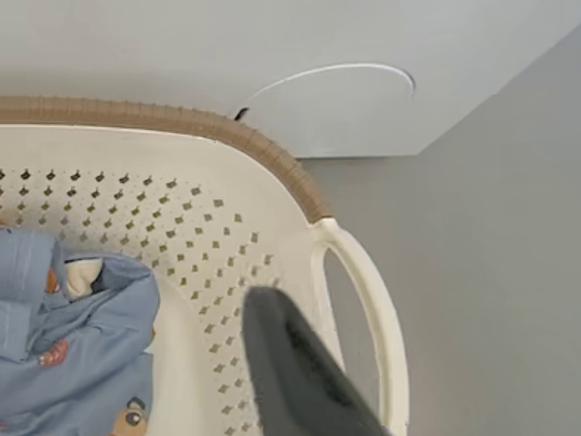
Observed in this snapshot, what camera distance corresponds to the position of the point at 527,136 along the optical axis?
2.065 feet

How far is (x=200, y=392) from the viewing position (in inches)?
16.72

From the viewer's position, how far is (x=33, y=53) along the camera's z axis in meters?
0.309

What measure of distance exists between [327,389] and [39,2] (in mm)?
242

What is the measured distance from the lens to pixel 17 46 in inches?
11.87

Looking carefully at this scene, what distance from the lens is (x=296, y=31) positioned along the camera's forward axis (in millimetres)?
350

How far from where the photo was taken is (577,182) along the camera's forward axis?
2.077 ft

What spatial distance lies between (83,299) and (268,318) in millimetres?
294

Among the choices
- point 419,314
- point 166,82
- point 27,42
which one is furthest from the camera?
point 419,314

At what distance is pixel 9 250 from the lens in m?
0.334

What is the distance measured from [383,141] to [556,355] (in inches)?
7.70

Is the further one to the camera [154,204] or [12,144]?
[154,204]

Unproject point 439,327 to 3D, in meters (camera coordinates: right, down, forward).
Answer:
(0.096, 0.073, 0.527)

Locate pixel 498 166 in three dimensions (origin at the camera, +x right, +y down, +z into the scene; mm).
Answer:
(154, -41, 604)

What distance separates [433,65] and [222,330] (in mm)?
187

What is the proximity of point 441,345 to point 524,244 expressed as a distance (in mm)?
114

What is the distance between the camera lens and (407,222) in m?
0.547

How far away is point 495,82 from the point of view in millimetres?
461

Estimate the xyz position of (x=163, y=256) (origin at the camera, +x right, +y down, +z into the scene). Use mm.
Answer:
(-74, 22, 419)

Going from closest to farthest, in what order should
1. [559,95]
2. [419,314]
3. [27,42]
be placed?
[27,42], [419,314], [559,95]

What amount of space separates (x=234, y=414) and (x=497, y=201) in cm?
28.6

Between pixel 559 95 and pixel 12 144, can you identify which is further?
pixel 559 95

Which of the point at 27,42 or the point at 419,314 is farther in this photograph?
the point at 419,314
